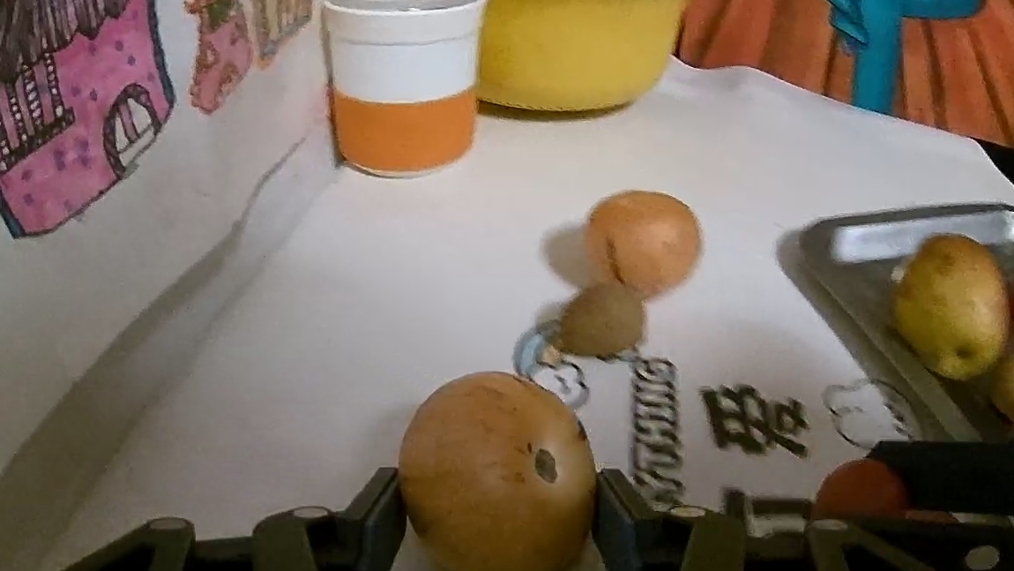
If this were one lens of a stereo pair, which would show the smaller disparity between left and right images: the large brown-yellow round fruit seen at (494, 456) or the brown fruit seen at (602, 321)? -> the brown fruit
If a horizontal line sweeps up the photo from its bottom edge, which would it touch first, the brown fruit seen at (602, 321) or the large brown-yellow round fruit seen at (494, 456)? -> the large brown-yellow round fruit
Sorting objects by depth in ascending order, with depth measured from the camera, which comes last, the brown fruit seen at (602, 321) or the large brown-yellow round fruit seen at (494, 456)? -> the brown fruit
